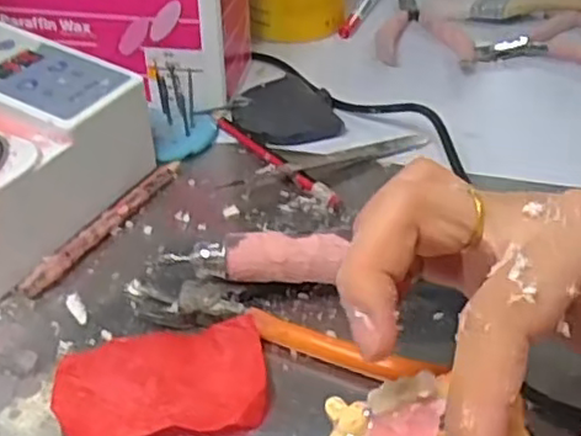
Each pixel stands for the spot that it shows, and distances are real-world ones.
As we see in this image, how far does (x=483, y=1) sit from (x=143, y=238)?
380mm

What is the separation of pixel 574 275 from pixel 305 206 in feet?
0.668

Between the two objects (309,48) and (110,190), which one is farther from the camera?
(309,48)

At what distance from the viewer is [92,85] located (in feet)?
1.180

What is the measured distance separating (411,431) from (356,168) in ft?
0.721

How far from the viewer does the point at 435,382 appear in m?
0.208

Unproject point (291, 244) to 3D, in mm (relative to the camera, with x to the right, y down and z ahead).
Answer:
(0, 11, 309)

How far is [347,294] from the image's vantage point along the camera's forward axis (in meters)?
0.194

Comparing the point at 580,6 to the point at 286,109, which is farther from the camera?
the point at 580,6

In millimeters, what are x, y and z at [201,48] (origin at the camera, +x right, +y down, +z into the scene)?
(-53, -101, 427)

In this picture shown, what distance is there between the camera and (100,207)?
14.44 inches

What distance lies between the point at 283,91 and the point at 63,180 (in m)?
0.171

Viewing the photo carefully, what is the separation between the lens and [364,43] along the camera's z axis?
52.3 centimetres

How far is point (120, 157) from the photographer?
38.1 centimetres

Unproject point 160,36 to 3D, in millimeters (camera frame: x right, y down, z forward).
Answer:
(-77, -108, 424)

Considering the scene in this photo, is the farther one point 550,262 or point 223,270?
point 223,270

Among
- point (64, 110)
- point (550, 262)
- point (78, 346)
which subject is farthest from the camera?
point (64, 110)

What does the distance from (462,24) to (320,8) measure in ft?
0.366

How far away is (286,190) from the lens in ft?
1.270

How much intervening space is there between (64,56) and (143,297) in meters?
0.145

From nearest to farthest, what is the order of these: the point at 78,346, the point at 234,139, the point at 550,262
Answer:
the point at 550,262, the point at 78,346, the point at 234,139

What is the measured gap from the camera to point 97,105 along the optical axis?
1.140 feet

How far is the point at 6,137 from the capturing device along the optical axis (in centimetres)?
33.5
